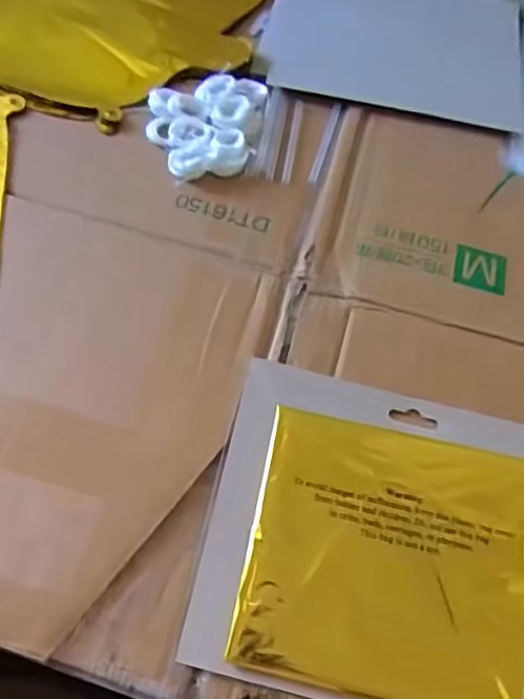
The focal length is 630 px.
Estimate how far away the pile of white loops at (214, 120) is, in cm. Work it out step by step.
Opposite edges: (145, 126), (262, 125)
True span ≈ 8.3 cm
Span in the image = sqrt((262 - 145)^2 + (126 - 125)^2) = 117 px
Distance from the camera = focal length * true span / span in the image = 630 * 8.3 / 117 = 44.7 cm
